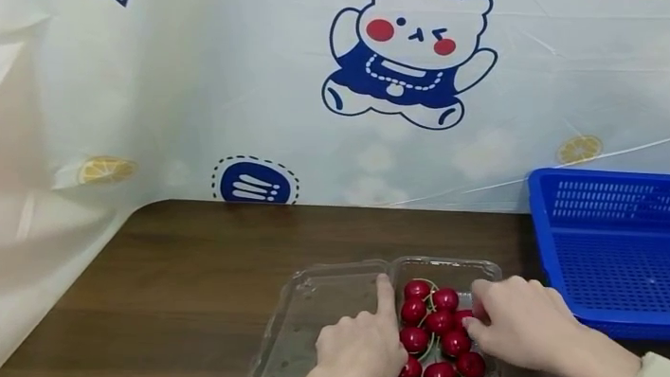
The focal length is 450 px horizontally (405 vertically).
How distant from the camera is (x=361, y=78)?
533 millimetres

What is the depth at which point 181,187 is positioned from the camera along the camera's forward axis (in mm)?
748

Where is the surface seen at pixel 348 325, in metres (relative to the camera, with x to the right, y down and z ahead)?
(0.014, 0.144, 0.437)

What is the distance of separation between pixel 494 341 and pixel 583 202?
0.356m

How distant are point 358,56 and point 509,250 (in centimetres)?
36.1

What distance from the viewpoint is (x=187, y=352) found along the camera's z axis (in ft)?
1.761

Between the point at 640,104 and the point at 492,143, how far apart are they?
0.640 feet

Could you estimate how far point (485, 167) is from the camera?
60.6 centimetres

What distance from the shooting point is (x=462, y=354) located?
46.1cm

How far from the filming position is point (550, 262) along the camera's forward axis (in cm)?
44.2

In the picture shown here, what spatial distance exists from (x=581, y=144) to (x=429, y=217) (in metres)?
0.269

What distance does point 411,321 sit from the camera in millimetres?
514

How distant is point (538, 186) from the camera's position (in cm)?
54.2

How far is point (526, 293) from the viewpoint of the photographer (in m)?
0.347

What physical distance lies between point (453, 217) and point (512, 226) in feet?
0.318

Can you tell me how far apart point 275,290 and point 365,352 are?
0.722 feet

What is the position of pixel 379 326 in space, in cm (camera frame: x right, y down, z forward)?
(4.2, 14.5, 42.9)

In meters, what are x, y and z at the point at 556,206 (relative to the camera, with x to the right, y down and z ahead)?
(0.314, 0.030, 0.592)
